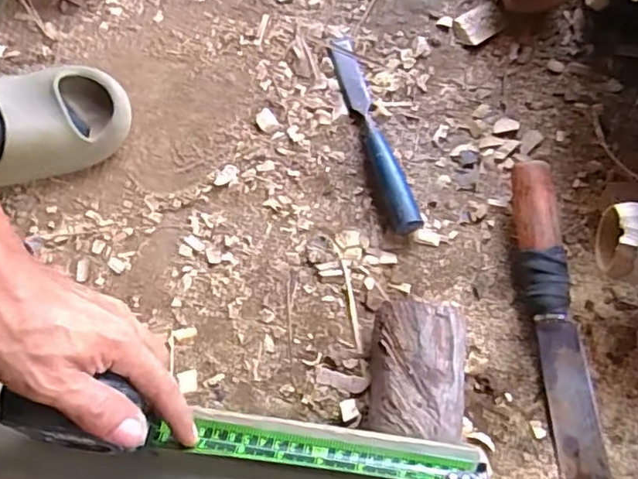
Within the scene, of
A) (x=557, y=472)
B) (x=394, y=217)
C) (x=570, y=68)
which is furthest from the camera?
(x=570, y=68)

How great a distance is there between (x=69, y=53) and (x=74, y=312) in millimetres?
400

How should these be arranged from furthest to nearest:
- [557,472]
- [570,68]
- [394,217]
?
[570,68], [394,217], [557,472]

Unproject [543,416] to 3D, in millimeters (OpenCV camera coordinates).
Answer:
(179, 140, 484)

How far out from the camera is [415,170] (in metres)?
0.574

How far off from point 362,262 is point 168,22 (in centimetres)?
33.8

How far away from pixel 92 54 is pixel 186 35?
0.333 ft

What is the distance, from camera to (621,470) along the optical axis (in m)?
0.471

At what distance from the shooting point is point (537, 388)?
0.493 meters

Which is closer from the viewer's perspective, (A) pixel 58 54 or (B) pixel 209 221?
(B) pixel 209 221

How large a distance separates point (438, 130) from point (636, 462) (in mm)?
331

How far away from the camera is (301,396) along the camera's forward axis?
1.654 feet

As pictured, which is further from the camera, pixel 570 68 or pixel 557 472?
pixel 570 68

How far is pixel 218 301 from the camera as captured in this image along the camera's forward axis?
53.4 centimetres

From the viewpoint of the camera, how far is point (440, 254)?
1.773 ft

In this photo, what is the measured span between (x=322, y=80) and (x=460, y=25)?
157 mm

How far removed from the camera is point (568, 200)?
0.561 m

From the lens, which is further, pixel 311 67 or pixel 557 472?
pixel 311 67

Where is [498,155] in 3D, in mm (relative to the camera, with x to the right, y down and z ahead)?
(175, -83, 581)

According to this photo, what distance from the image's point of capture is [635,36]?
1.980ft

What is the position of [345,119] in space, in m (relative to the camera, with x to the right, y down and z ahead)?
(0.026, -0.119, 0.588)

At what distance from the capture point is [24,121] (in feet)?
1.802

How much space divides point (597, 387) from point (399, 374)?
16.8 centimetres
